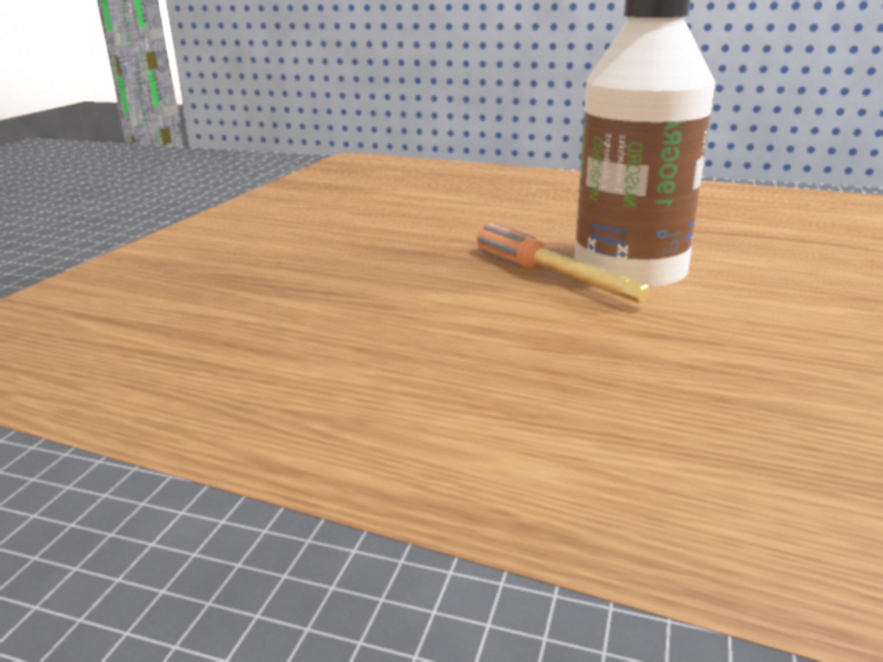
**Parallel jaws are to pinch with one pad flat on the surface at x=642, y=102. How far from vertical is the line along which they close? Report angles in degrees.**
90 degrees

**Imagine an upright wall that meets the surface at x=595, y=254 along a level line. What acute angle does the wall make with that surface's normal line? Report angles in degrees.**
89 degrees

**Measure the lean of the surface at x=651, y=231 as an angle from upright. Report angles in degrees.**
0 degrees

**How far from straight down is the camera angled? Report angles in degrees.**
64 degrees

